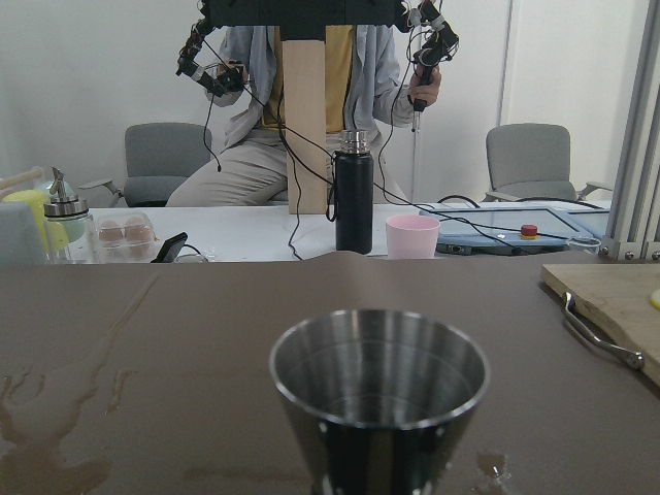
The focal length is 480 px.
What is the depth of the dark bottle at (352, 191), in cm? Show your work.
True size ≈ 6.8 cm
Edges: (335, 191), (372, 191)
Size in the image = 372 - 335 = 37 px
Depth = focal length * true size / size in the image = 480 * 6.8 / 37 = 88.2 cm
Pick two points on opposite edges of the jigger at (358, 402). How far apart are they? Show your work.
True size ≈ 7.5 cm
Edges: (283, 402), (477, 402)
Size in the image = 477 - 283 = 194 px
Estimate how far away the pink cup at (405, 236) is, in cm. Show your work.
True size ≈ 6.8 cm
Edges: (387, 236), (437, 236)
Size in the image = 437 - 387 = 50 px
Depth = focal length * true size / size in the image = 480 * 6.8 / 50 = 65.3 cm
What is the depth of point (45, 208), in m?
0.617
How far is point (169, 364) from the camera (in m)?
0.376
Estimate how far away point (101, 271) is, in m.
0.558
